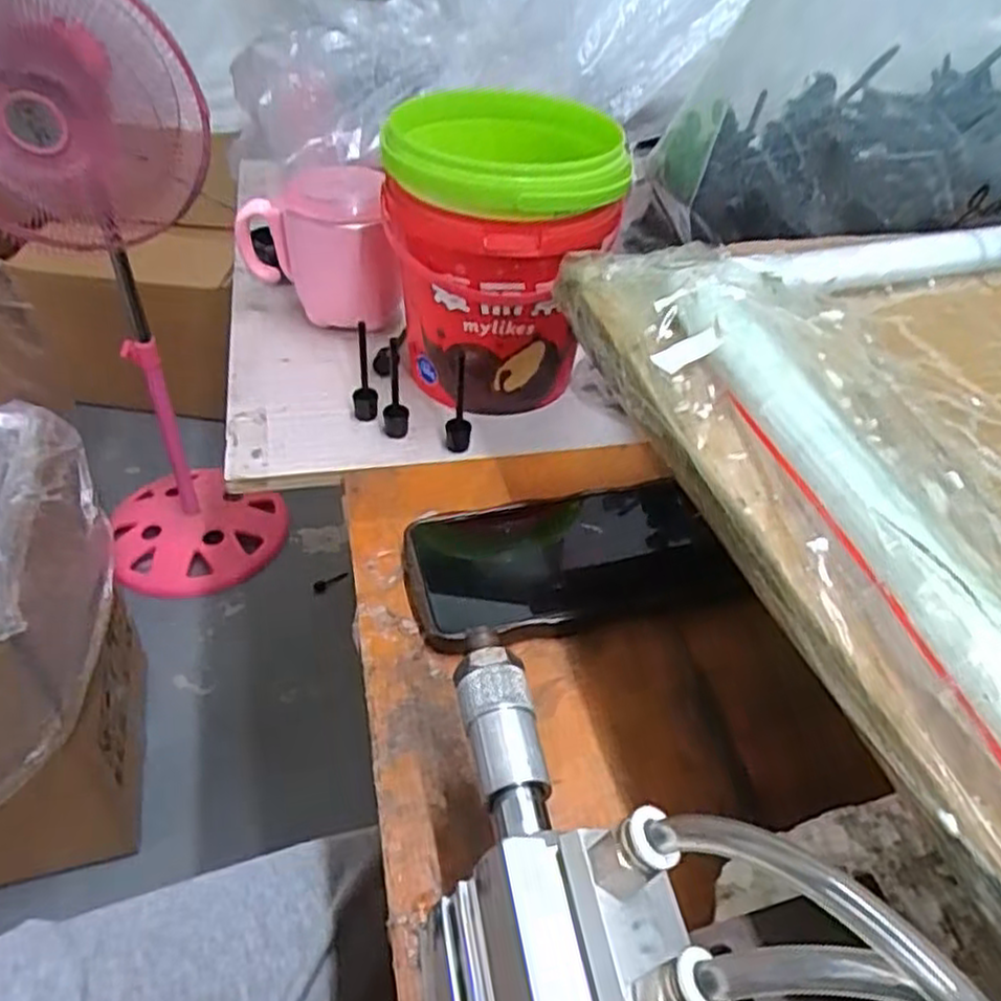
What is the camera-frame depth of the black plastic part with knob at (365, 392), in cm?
46.1
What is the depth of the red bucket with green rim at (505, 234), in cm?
47.2
